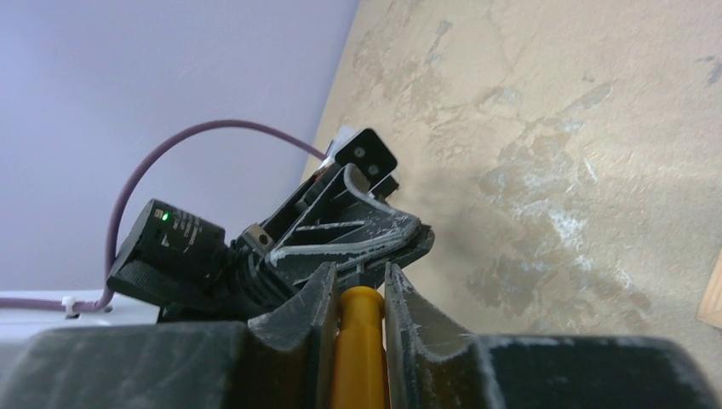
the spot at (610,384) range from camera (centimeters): 3
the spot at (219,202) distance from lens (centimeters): 69
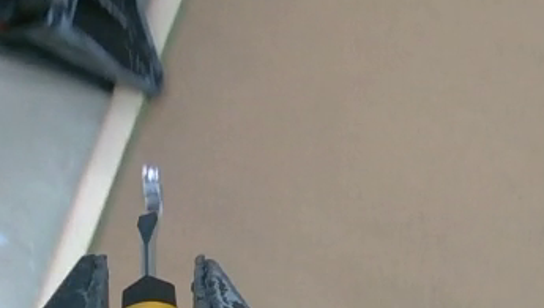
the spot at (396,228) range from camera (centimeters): 33
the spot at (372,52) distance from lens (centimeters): 34
